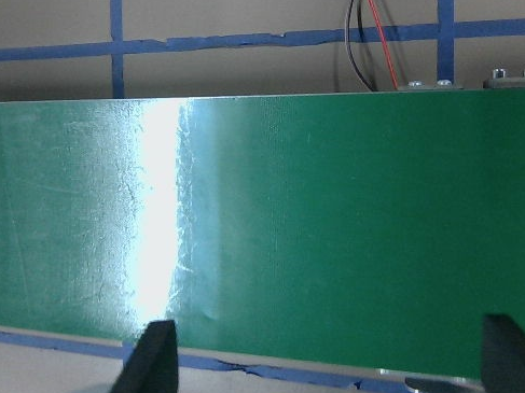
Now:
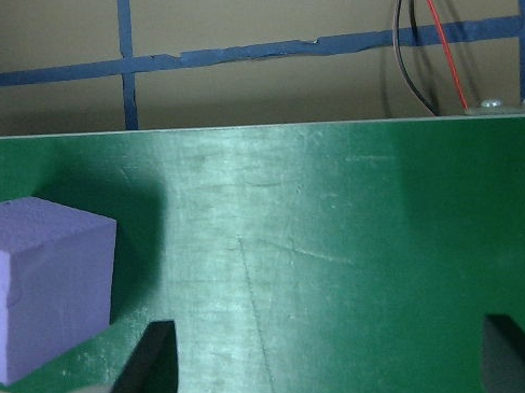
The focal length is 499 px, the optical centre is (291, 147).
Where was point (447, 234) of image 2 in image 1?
[380, 178]
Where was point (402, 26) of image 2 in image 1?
[352, 26]
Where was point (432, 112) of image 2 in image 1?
[371, 90]
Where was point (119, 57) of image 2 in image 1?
[109, 40]
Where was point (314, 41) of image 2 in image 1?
[281, 35]
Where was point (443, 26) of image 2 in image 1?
[382, 28]
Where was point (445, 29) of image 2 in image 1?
[384, 31]
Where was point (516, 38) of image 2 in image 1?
[435, 40]
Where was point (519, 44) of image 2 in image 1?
[437, 45]
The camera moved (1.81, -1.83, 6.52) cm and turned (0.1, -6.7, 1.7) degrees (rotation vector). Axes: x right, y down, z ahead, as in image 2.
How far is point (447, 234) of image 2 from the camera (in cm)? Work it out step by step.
In image 1: (380, 178)
Lens distortion: small
With the camera's turn undone = (380, 178) rotated by (-0.1, 6.7, -1.7) degrees = (443, 176)
Disparity in y = 176 - 234 = -58 px
Pixels from centre = 176 - 147 = 29 px
Depth = (focal length × move down - pixels from centre × move ahead) / disparity = (499 × (-1.83) - 29 × 6.52) / (-58) = (-913.17 - 189.08) / (-58) = -1102.25 / (-58) = 19.0 cm
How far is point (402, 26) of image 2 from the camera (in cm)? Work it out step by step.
In image 1: (352, 26)
Lens distortion: small
With the camera's turn undone = (352, 26) rotated by (-0.1, 6.7, -1.7) degrees = (409, 22)
Disparity in x = 409 - 402 = 7 px, too small to triangulate
Depth by eye ≈ 25.7 cm
